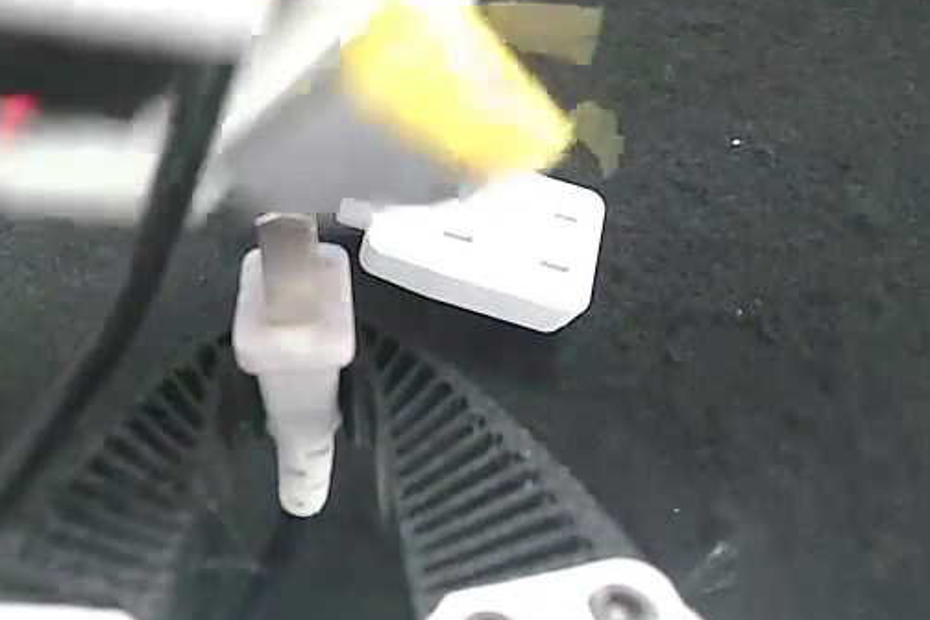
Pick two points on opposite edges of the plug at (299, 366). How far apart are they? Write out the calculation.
Physical size ≈ 1.5 cm
Edge pixels: (237, 366), (346, 366)
Size in pixels = 346 - 237 = 109 px
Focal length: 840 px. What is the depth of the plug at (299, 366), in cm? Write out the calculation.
Depth = focal length × physical size / size in pixels = 840 × 1.5 / 109 = 11.6 cm
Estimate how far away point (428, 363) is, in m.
0.12
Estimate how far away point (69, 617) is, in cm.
7.4
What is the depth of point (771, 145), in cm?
21.6
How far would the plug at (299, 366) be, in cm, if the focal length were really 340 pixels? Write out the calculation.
Depth = focal length × physical size / size in pixels = 340 × 1.5 / 109 = 4.7 cm
